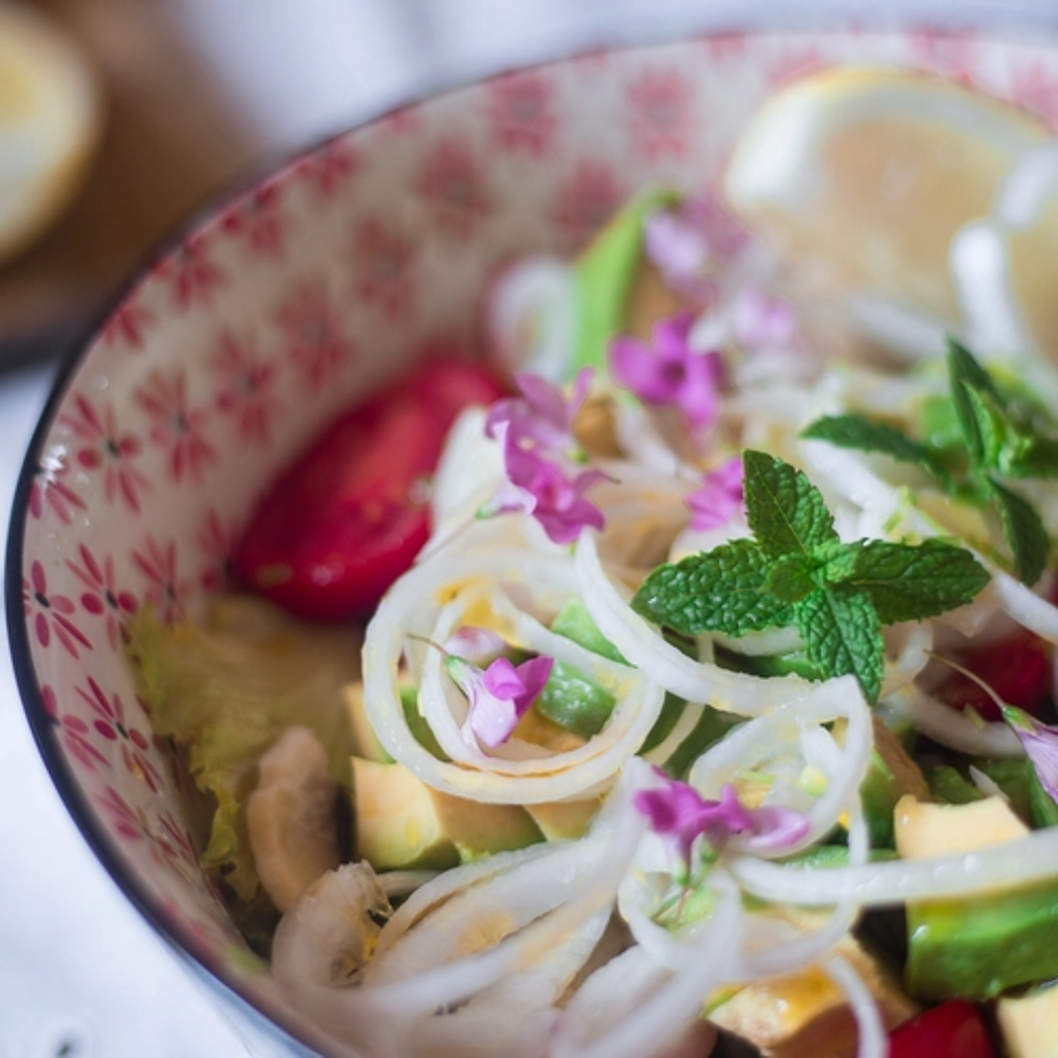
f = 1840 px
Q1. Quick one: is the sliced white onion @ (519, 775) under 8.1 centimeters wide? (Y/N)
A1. Y

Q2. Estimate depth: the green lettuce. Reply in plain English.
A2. The green lettuce is at a depth of 27.6 centimeters.

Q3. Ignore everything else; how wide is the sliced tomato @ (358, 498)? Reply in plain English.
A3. The sliced tomato @ (358, 498) is roughly 2.6 centimeters across.

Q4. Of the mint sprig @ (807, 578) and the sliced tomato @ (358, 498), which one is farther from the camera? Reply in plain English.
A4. As for the sliced tomato @ (358, 498) and the mint sprig @ (807, 578), the farther away is the sliced tomato.

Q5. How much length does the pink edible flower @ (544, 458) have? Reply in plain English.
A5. Based on the photo, the length of the pink edible flower @ (544, 458) is estimated at 2.5 centimeters.

